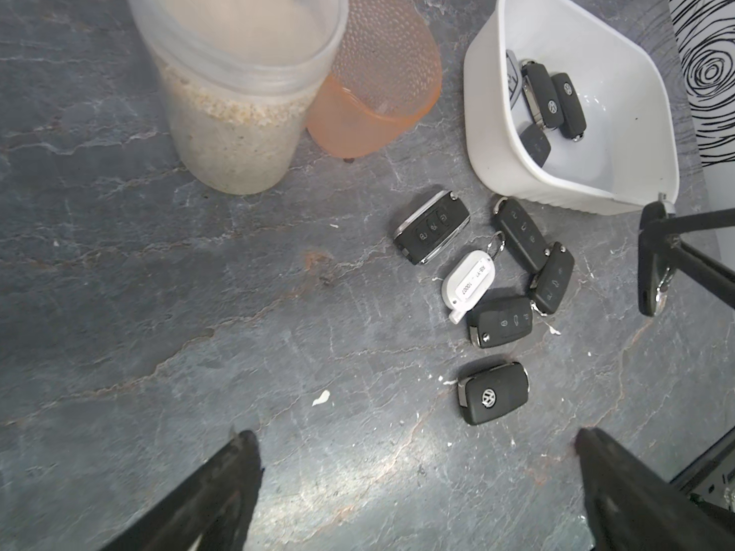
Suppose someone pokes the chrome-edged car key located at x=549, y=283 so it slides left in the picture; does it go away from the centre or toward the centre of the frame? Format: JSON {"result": "toward the centre"}
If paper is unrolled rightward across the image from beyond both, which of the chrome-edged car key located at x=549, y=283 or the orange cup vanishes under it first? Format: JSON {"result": "the orange cup"}
